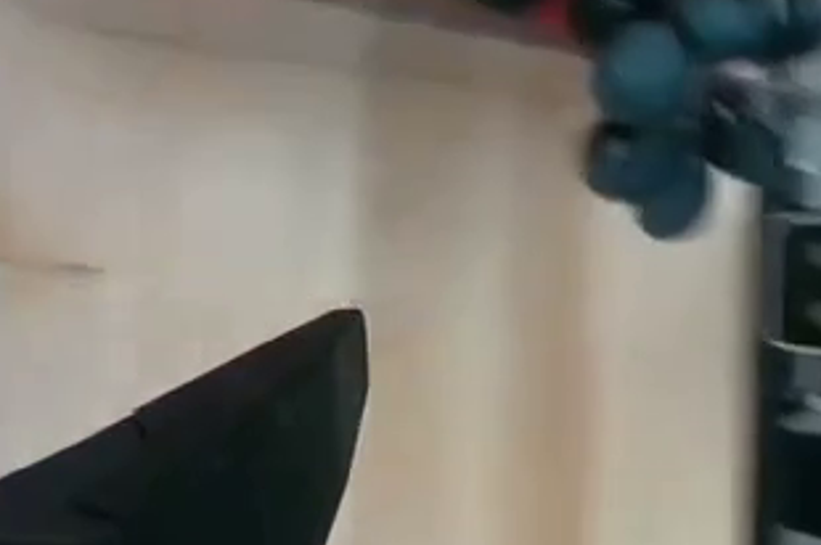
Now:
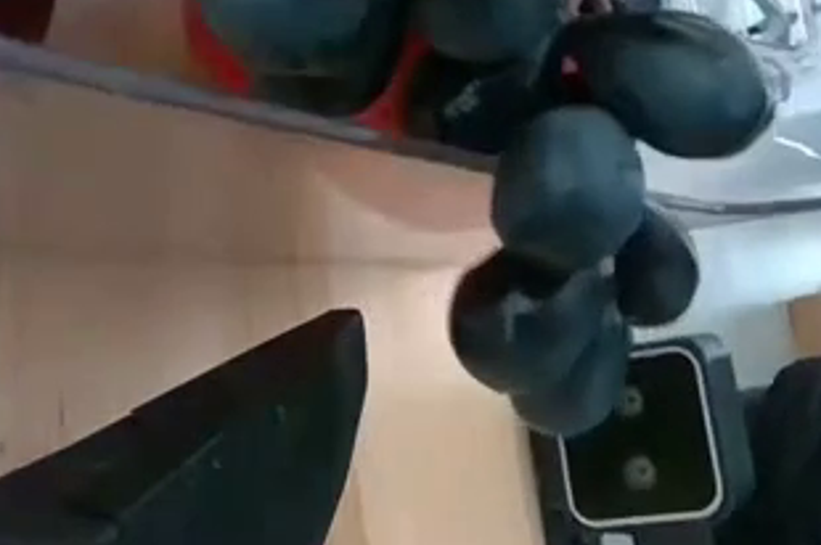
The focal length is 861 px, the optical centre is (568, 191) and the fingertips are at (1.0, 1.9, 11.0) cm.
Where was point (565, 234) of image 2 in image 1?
[629, 104]
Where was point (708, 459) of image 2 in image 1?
out of view
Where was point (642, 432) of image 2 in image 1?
out of view
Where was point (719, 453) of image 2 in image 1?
out of view
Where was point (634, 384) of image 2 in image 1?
out of view
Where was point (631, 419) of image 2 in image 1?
out of view
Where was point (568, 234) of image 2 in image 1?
[631, 104]
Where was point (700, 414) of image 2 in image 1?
out of view
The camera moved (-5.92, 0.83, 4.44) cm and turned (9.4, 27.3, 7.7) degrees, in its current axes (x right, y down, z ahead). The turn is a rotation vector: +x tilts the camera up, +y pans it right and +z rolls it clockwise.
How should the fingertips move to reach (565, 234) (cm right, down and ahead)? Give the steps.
In image 1: (629, 104)
Lens distortion: small
Corrected for the turn = (629, 104) rotated by (-9.4, -27.3, -7.7) degrees = (195, 268)
Shift in x = 195 - 565 = -370 px
Pixels from centre = 195 - 568 = -373 px
Depth = (focal length · move right - pixels from centre · move ahead) / shift = (861 · (-5.92) - (-373) · 4.44) / (-370) = (-5097.12 - (-1656.12)) / (-370) = -3441 / (-370) = 9.3 cm
Right of the camera = (x - centre x) · depth / focal length = (565 - 568) · 9.3 / 861 = 0.0 cm
Down from the camera = (y - centre y) · depth / focal length = (234 - 191) · 9.3 / 861 = 0.5 cm
From the fingertips = (right, down, depth) - fingertips = (0.0, 0.5, 9.3) - (1.0, 1.9, 11.0) = (-1.0, -1.4, -1.7) cm
Is that point where the fingertips would close? no
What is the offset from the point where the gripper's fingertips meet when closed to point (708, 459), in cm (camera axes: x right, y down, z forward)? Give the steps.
In image 1: out of view, so can't triangulate
Depth by eye ≈ 20.9 cm
Right of the camera = (x - centre x) · depth / focal length = (708 - 568) · 20.9 / 861 = 3.4 cm
Down from the camera = (y - centre y) · depth / focal length = (459 - 191) · 20.9 / 861 = 6.5 cm
From the fingertips = (right, down, depth) - fingertips = (3.4, 6.5, 20.9) - (1.0, 1.9, 11.0) = (2.4, 4.6, 9.9) cm
Is that point where the fingertips would close? no
